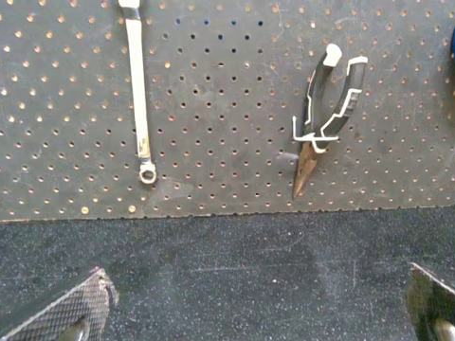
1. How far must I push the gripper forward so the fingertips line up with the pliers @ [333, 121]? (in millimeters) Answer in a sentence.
In the gripper's forward direction, the gap from the tips to the pliers @ [333, 121] measures 218mm.
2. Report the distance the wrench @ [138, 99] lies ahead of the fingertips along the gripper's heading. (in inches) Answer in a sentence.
The along-axis distance from the fingertips to the wrench @ [138, 99] works out to 8.7in.
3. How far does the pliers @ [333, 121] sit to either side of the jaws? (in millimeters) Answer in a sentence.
The off-center distance of the pliers @ [333, 121] from the gripper centerline is 66mm to the right.
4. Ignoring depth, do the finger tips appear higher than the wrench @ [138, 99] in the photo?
No.
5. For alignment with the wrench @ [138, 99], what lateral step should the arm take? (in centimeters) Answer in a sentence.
The sideways correction needed to align the end effector with the wrench @ [138, 99] is 12.2cm to the left.
